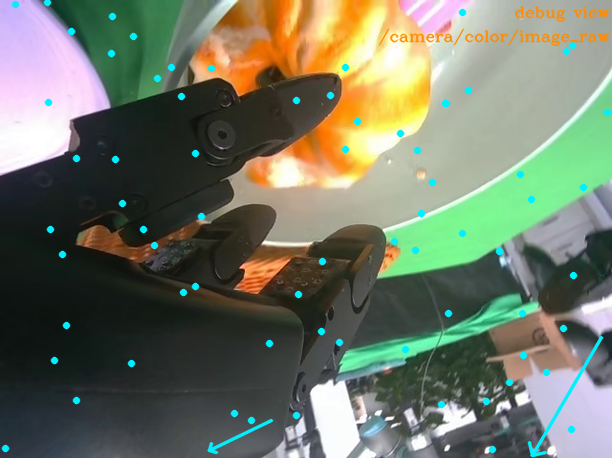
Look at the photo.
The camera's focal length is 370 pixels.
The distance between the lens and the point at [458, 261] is 748mm.
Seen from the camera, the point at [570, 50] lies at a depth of 174mm.
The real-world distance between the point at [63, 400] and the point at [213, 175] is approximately 49mm.
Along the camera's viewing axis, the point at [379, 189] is 267mm out.
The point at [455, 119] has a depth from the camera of 240mm.
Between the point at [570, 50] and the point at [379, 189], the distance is 131mm.
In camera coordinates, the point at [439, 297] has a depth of 1067mm.
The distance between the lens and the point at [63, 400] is 45mm.
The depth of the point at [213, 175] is 81mm.
